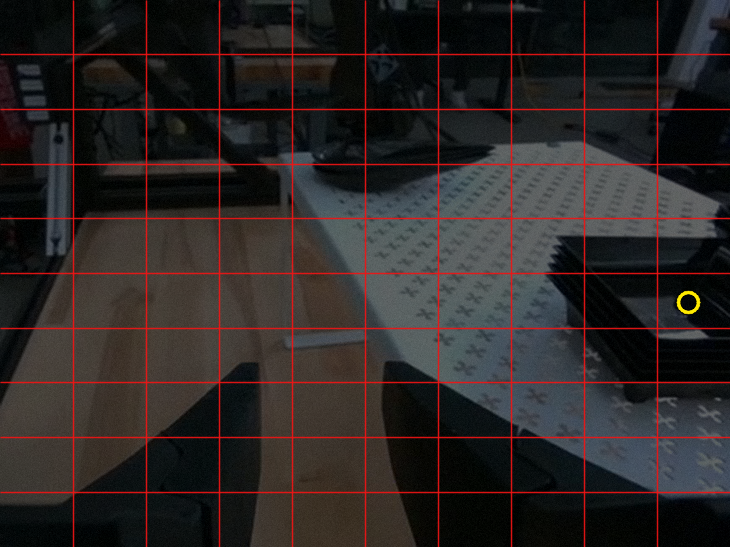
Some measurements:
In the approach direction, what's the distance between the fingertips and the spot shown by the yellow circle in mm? 88
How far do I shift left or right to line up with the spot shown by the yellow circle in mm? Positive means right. +136
